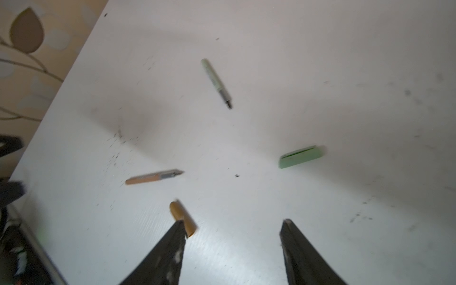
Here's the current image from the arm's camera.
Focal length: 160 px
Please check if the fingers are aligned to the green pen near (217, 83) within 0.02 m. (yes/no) no
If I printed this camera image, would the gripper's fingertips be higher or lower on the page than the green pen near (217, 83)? lower
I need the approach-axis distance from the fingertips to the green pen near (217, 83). approx. 25.5 cm
